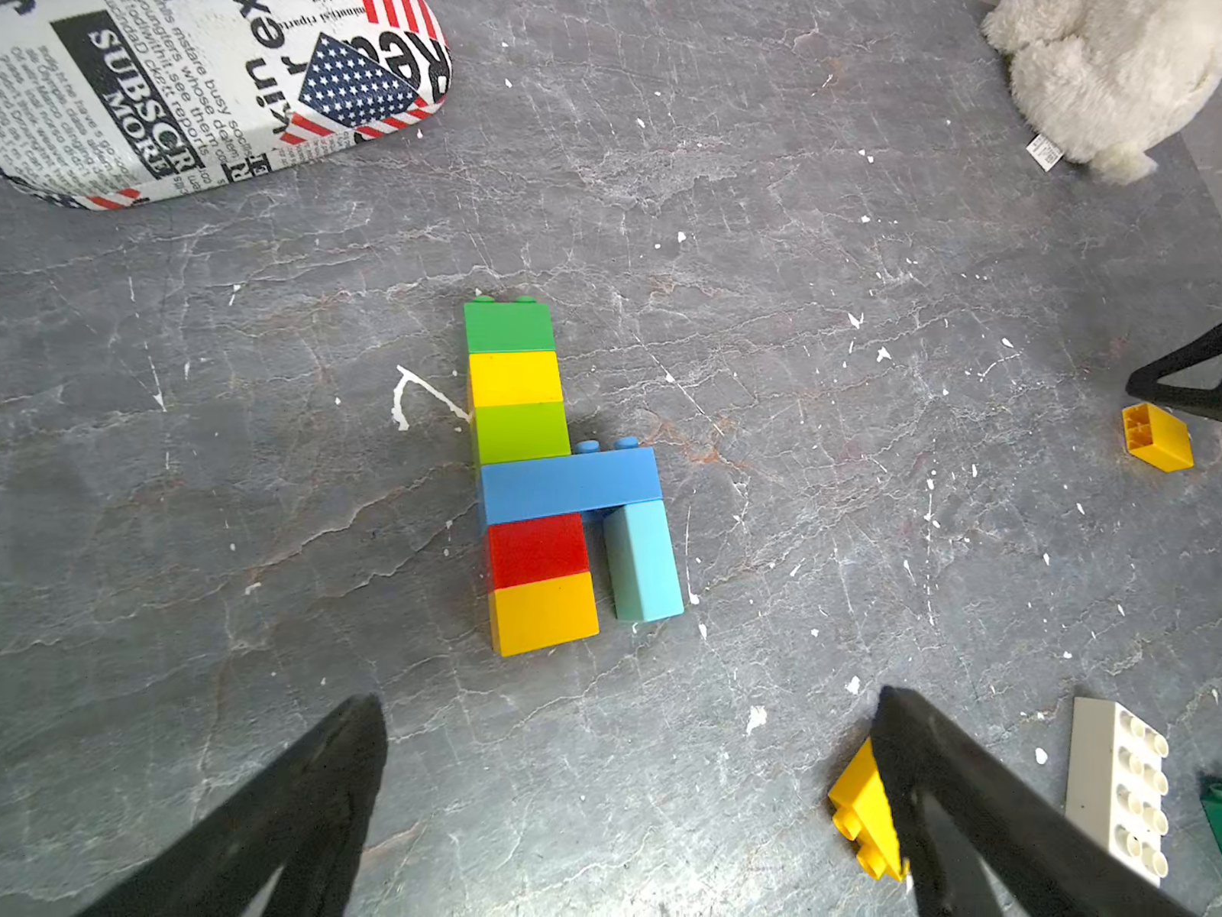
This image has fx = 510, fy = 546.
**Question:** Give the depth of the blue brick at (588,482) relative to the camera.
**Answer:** 18 cm.

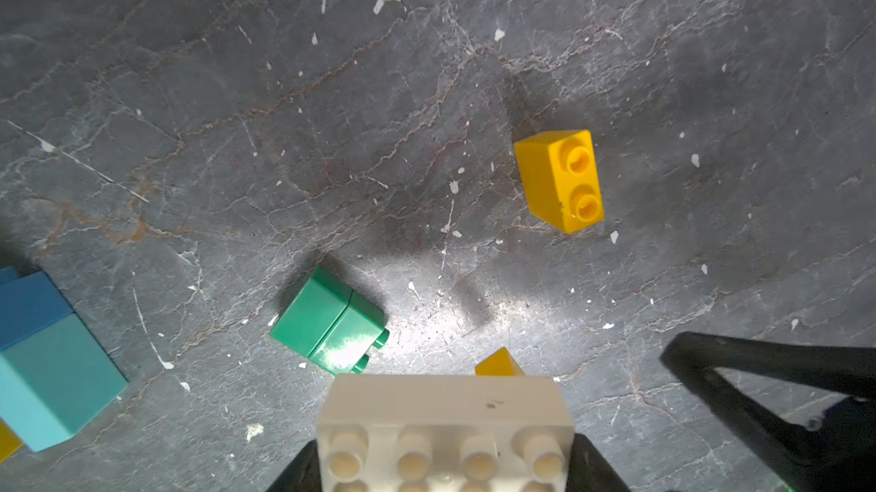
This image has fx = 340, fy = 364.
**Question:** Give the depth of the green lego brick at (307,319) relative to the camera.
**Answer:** 15 cm.

